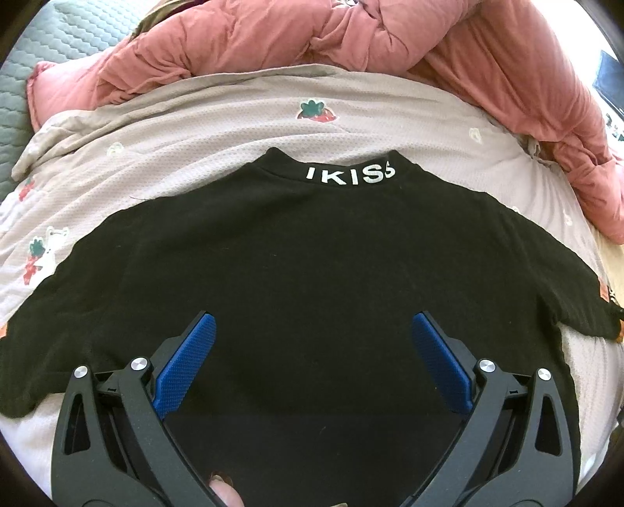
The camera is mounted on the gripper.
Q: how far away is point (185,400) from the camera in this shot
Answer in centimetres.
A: The depth is 10.5 centimetres.
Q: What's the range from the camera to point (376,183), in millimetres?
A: Its depth is about 218 millimetres.
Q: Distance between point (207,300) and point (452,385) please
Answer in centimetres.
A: Straight line: 14.1 centimetres.
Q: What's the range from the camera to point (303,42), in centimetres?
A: Around 30.1 centimetres.
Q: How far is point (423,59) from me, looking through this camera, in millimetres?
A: 349 millimetres.
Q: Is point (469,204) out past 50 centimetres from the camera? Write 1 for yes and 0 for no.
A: 0
